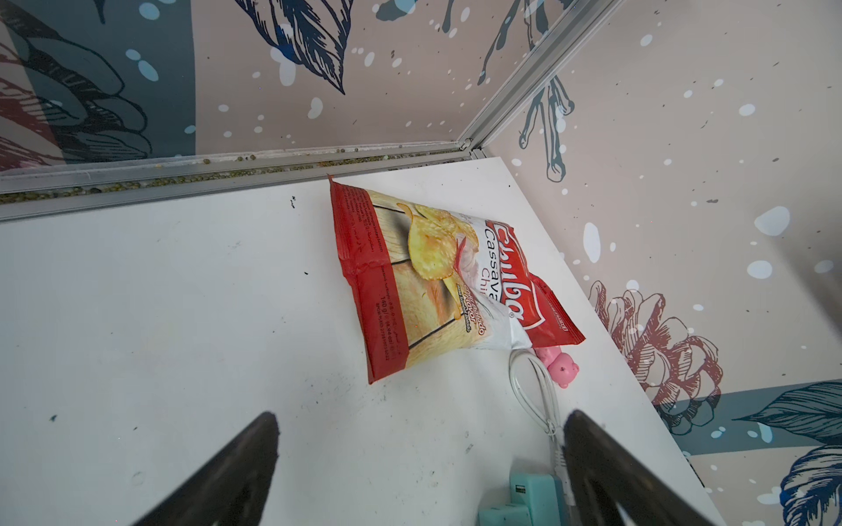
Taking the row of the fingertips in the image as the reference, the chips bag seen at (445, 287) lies above it.
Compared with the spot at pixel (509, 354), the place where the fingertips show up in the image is lower.
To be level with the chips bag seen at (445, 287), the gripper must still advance 0.16 m.
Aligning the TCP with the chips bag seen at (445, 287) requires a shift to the right.
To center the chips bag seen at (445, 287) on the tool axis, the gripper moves 0.03 m right and 0.05 m down.
